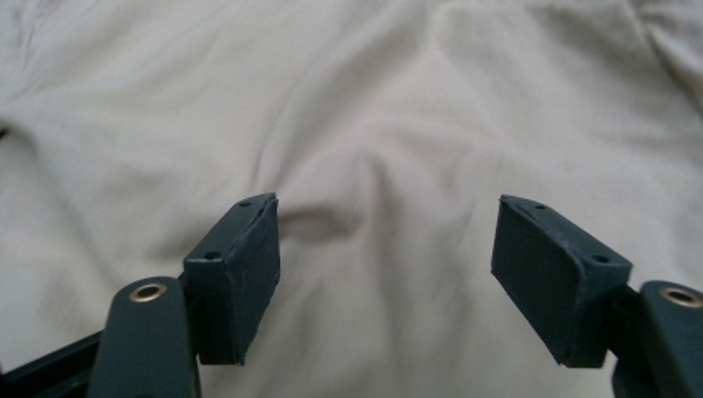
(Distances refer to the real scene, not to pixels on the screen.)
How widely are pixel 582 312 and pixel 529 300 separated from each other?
0.016 m

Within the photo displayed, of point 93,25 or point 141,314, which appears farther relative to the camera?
point 93,25

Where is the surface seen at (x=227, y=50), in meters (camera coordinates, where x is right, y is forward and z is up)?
(-0.072, 0.209, 0.087)

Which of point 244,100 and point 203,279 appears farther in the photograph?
point 244,100

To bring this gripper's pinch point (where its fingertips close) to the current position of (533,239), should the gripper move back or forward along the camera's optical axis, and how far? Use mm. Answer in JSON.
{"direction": "back", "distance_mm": 28}

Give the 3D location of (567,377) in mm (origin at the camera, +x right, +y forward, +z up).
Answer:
(84, 138, -69)

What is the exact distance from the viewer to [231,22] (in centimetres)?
21.4

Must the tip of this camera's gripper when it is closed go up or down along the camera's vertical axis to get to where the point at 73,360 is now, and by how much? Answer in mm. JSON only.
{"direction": "down", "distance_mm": 21}

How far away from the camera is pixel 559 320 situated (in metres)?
0.075

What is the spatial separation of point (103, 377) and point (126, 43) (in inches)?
8.74

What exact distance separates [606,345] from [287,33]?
21.1cm

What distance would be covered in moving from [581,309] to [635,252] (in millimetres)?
128

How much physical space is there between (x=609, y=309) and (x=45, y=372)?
102 mm

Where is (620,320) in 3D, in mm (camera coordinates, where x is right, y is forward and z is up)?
(50, 66, -22)

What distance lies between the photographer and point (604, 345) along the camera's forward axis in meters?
0.070

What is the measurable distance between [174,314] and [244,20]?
20.2cm

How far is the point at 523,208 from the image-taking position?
9.3 cm

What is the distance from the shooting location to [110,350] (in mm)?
53

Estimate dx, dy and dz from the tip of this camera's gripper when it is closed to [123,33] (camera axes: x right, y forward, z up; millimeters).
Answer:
(-145, 99, 106)

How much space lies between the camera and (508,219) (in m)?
0.096

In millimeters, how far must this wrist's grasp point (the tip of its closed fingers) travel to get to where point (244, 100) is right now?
127

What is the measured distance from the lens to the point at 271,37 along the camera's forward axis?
8.40 inches

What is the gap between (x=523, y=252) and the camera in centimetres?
8.9

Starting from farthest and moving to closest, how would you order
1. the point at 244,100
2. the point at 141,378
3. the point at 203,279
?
the point at 244,100 > the point at 203,279 > the point at 141,378

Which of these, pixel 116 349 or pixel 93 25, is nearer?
pixel 116 349

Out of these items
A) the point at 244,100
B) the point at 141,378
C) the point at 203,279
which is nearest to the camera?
the point at 141,378

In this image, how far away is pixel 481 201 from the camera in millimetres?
172
